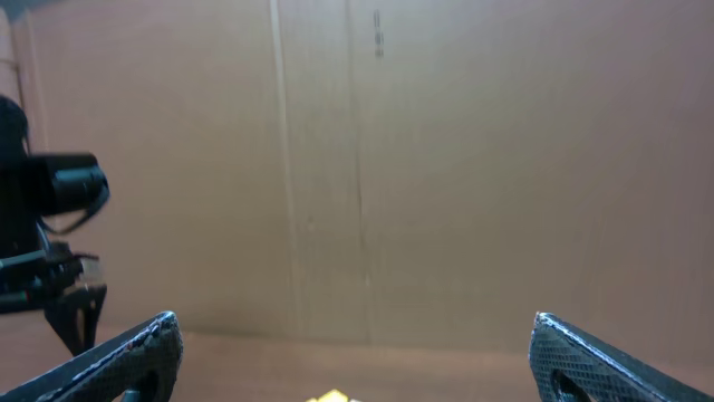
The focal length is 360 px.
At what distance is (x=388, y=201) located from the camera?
631mm

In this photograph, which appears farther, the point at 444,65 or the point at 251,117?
the point at 251,117

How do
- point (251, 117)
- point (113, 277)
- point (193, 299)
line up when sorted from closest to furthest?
1. point (251, 117)
2. point (193, 299)
3. point (113, 277)

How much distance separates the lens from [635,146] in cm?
51.8

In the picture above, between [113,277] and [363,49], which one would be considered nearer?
[363,49]

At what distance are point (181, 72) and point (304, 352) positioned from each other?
1.967ft

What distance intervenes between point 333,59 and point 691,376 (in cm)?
72.0

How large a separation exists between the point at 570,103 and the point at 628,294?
0.301 m

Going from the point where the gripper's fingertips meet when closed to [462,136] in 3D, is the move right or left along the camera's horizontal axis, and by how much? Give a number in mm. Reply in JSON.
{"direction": "right", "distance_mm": 176}

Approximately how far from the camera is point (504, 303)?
1.950 feet

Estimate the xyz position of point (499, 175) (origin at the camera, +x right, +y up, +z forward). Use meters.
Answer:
(0.232, 0.038, 0.575)

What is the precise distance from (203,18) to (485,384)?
81.0cm

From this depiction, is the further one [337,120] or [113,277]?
[113,277]

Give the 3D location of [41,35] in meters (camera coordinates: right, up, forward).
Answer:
(-0.725, 0.382, 0.835)

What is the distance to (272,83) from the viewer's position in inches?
26.38

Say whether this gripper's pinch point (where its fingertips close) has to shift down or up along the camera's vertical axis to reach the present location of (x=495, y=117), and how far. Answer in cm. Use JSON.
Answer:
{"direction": "up", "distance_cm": 16.3}

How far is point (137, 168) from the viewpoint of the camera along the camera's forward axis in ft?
2.559

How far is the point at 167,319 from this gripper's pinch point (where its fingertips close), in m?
0.047

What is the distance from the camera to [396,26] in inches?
23.43

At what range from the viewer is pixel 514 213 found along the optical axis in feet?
1.888

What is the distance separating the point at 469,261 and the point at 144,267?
2.264 feet

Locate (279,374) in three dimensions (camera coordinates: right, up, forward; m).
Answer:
(-0.123, -0.290, 0.597)

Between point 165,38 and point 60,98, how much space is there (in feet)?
1.071

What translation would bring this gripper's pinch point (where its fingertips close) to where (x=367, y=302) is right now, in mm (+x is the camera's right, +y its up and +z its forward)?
(25, -152, 567)

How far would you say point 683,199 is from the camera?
50.9 cm

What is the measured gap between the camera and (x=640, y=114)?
0.511 meters

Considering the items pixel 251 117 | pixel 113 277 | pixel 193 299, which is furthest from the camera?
pixel 113 277
